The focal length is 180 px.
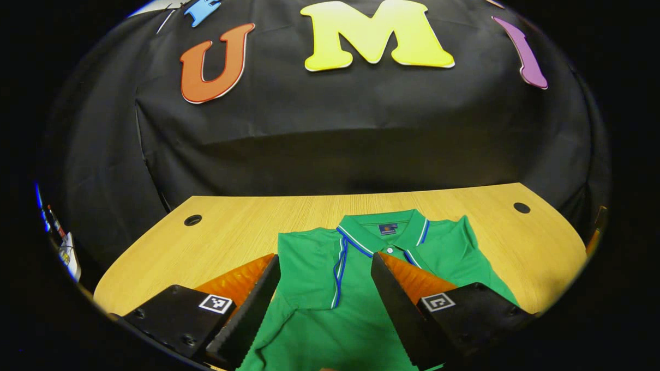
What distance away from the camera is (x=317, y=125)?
36.0 centimetres

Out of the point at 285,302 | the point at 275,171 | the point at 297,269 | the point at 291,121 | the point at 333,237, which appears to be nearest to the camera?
the point at 285,302

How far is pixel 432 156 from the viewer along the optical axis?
0.37 metres

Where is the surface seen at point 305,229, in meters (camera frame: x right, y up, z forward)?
(-0.046, -0.097, 0.324)

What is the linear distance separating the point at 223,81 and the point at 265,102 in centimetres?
16.1

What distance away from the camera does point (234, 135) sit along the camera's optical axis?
0.38 meters

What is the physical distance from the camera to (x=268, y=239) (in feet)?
0.99

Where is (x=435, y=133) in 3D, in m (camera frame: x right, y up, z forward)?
(0.249, 0.140, 0.343)

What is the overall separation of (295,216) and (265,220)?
6.9 centimetres

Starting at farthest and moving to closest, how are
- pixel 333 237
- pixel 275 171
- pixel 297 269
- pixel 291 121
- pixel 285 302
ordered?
pixel 275 171
pixel 291 121
pixel 333 237
pixel 297 269
pixel 285 302

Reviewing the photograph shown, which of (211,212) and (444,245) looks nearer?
(444,245)

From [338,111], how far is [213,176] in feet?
1.32

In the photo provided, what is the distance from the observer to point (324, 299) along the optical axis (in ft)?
0.58

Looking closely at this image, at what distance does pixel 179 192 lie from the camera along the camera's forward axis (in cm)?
46.1

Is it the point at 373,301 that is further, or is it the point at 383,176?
the point at 383,176

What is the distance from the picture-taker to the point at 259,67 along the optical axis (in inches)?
11.80

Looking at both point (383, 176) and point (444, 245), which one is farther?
point (383, 176)

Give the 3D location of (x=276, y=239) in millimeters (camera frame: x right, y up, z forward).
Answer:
(-100, -115, 299)

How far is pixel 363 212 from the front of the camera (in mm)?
367

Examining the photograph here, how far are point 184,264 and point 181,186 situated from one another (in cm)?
38.2

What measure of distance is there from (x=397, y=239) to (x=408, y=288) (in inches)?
8.05

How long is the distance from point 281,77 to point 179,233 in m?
0.50

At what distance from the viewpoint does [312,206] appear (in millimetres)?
407
